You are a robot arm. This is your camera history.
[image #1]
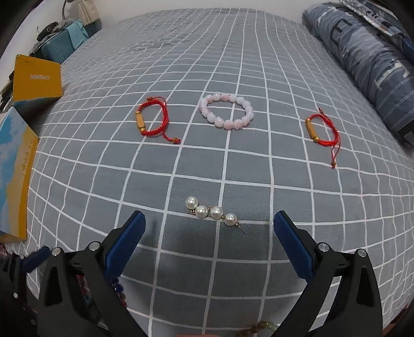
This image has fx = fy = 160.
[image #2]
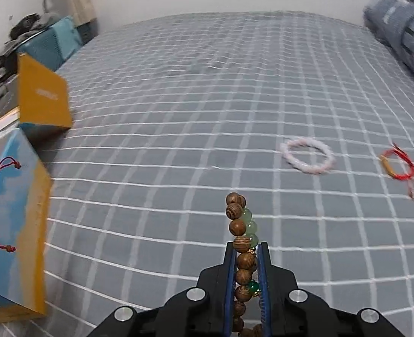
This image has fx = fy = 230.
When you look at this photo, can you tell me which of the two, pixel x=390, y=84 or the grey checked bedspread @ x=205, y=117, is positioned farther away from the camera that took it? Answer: pixel x=390, y=84
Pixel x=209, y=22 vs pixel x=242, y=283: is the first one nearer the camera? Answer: no
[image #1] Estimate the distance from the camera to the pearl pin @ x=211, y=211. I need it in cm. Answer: 14.0
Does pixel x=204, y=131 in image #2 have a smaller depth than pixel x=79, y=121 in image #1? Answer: no
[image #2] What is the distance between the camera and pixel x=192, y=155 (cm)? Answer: 33.3
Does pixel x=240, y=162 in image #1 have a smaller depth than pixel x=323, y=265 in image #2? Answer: yes
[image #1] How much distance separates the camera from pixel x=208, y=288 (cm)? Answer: 11.0
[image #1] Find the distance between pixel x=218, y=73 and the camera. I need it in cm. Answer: 26.8
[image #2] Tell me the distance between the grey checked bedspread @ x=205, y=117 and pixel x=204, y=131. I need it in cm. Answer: 4.5
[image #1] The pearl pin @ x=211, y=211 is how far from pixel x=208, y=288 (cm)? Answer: 7.2
